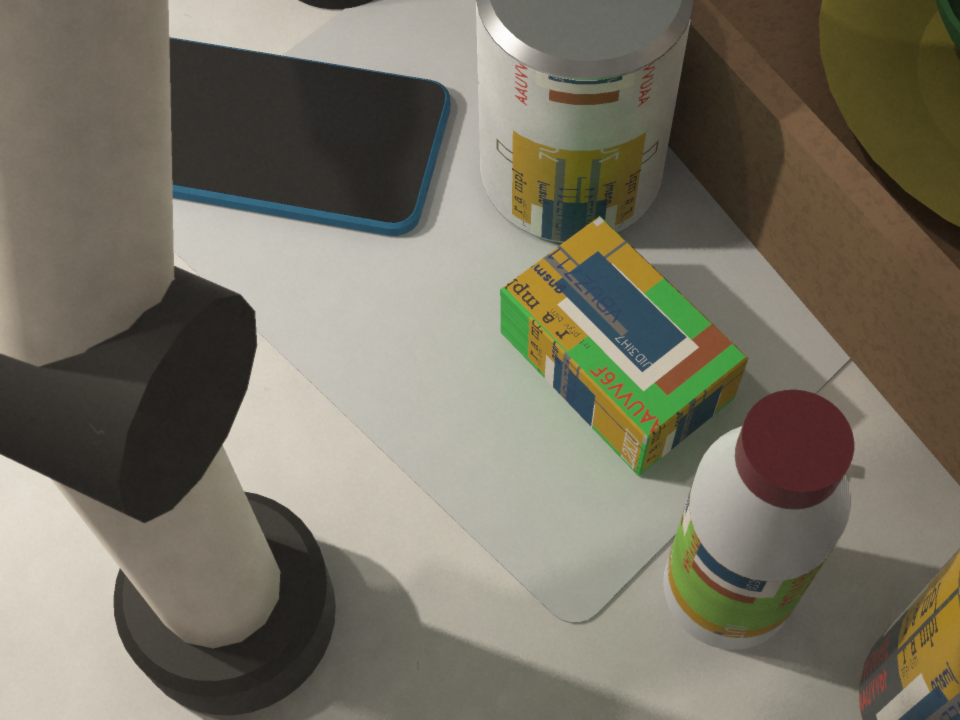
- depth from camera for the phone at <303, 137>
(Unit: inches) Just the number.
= 22.1
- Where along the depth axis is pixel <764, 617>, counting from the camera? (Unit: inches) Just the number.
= 17.2
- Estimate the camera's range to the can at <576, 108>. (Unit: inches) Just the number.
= 18.3
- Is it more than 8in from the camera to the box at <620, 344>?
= Yep.
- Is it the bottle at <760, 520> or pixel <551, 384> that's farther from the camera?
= pixel <551, 384>
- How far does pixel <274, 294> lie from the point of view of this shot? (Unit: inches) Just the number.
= 21.1
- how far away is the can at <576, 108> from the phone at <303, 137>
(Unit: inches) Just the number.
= 5.6
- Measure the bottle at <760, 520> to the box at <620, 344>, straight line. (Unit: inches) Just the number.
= 4.7
